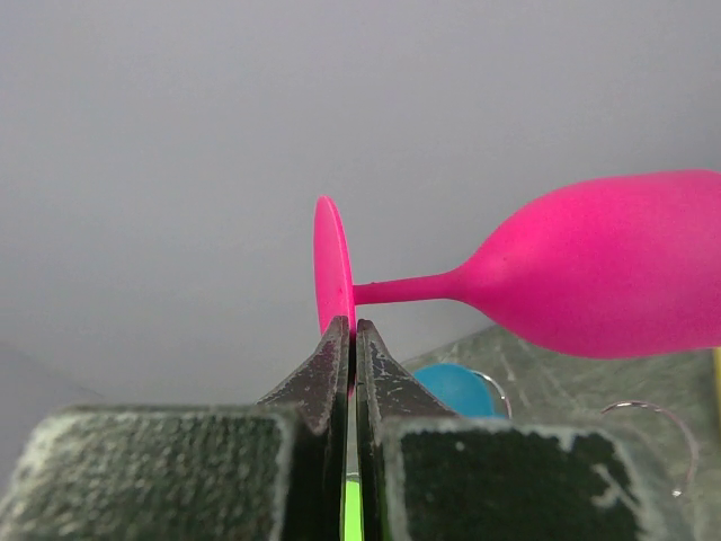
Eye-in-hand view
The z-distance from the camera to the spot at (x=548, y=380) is 24.5in.
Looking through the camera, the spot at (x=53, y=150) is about 15.1in away.
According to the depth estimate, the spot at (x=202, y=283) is 20.6in from the camera.
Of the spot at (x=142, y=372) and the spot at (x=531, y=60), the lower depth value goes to the spot at (x=531, y=60).
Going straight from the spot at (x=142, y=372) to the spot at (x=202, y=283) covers 7.4in.
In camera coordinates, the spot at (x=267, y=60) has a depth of 14.7in.
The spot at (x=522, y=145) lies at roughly 19.2in from the camera.
